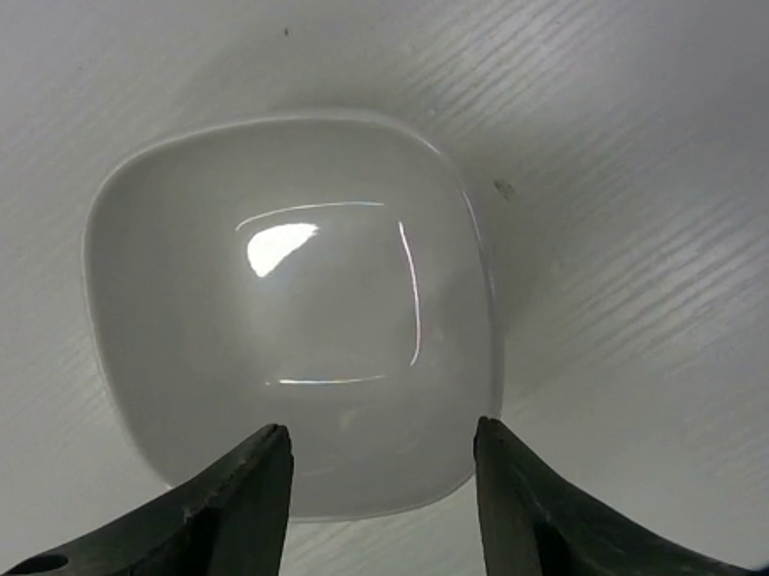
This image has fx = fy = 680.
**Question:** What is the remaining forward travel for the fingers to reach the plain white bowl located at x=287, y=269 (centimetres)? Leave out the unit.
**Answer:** 7.4

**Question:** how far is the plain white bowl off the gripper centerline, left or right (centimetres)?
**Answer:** 3.1 to the left

